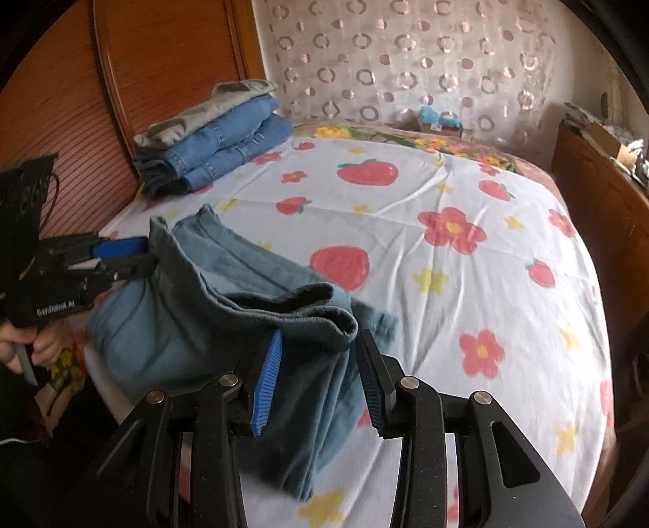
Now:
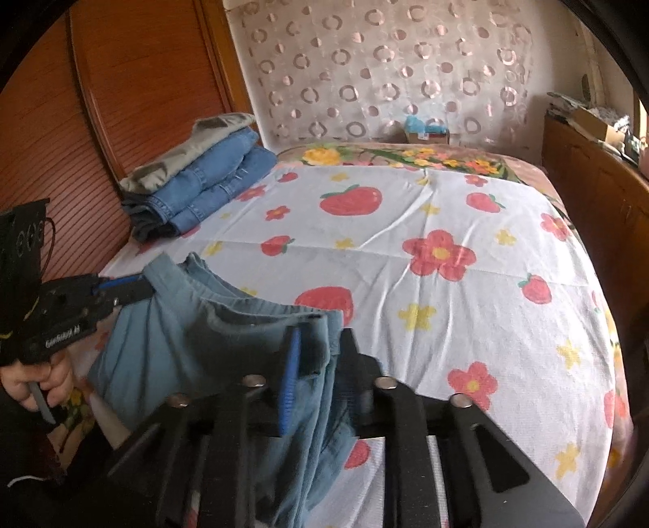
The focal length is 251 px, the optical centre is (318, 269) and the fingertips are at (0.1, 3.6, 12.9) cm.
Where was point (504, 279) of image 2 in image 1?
[512, 259]
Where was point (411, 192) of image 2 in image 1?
[426, 171]
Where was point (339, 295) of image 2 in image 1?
[355, 254]
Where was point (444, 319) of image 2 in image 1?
[456, 286]
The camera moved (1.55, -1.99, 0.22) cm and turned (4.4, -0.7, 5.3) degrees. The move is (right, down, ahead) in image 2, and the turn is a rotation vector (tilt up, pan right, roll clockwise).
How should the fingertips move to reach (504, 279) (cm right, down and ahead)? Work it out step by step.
Match in image 1: (512, 259)
Lens distortion: too large to triangulate
Estimated depth ≈ 16.7 cm
Right of the camera ≈ 15.6 cm
Down from the camera ≈ 0.9 cm
From the fingertips = (right, down, depth) - fingertips = (15.6, 0.9, 16.7) - (0.1, 3.6, 12.9) = (15.5, -2.7, 3.8) cm
Between the fingers? no
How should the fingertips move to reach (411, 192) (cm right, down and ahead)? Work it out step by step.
Match in image 1: (426, 171)
Lens distortion: too large to triangulate
Estimated depth ≈ 29.0 cm
Right of the camera ≈ 11.7 cm
Down from the camera ≈ -9.6 cm
From the fingertips = (right, down, depth) - fingertips = (11.7, -9.6, 29.0) - (0.1, 3.6, 12.9) = (11.6, -13.2, 16.1) cm
Between the fingers? no
